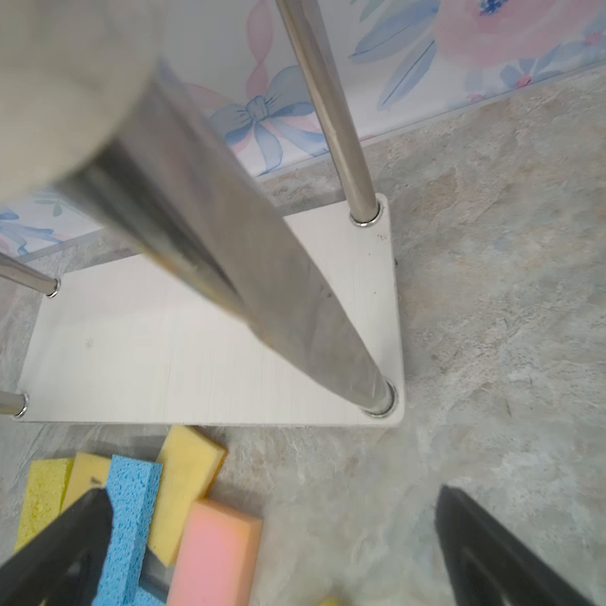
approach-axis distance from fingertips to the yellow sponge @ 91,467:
24 cm
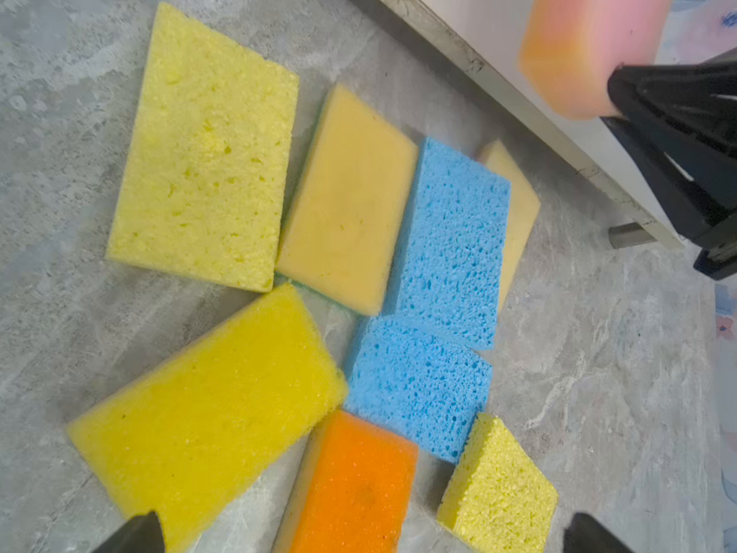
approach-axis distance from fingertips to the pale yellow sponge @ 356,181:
19 cm
